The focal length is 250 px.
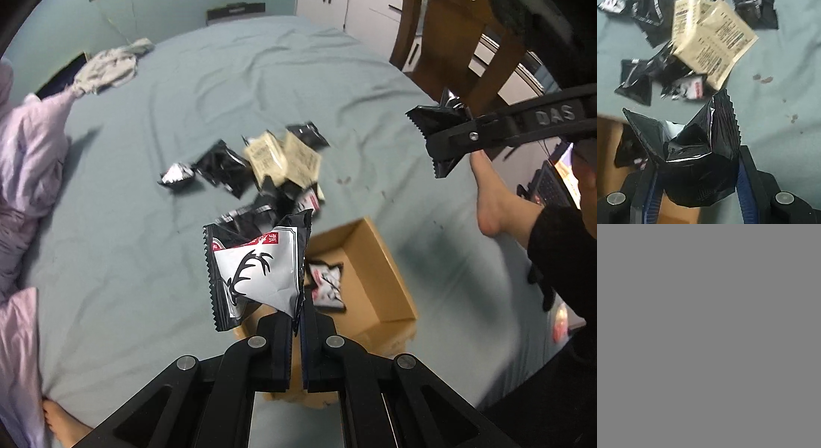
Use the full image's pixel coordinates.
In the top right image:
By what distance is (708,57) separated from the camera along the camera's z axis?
0.294 metres

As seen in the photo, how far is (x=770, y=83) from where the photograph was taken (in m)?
0.300

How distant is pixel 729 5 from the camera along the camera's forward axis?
0.297 meters

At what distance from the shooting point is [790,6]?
11.73 inches

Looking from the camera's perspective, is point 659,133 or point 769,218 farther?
point 659,133

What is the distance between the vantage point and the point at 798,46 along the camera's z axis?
0.294 meters

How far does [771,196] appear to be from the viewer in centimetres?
8.4

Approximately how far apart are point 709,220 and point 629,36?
0.270 m

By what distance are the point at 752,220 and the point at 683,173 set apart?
0.113ft

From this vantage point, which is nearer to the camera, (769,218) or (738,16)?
(769,218)

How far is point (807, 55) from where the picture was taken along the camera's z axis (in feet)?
0.955

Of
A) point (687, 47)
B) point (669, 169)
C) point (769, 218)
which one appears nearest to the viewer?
point (769, 218)

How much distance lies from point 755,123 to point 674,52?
0.128 meters

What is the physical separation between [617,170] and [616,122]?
2.69 inches

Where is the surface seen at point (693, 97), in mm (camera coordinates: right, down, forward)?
(-18, -17, 296)

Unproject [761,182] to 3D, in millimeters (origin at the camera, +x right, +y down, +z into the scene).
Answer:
(20, 27, 90)

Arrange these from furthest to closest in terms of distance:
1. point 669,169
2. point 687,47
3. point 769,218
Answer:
point 687,47 > point 669,169 > point 769,218

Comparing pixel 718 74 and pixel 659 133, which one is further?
pixel 718 74

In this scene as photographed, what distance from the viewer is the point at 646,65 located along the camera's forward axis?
0.308m

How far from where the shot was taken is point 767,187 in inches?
3.54

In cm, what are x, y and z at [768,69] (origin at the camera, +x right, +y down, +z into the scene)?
(7.4, -5.2, 30.3)

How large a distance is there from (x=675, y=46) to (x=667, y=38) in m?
0.024

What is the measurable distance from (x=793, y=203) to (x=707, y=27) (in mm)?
252
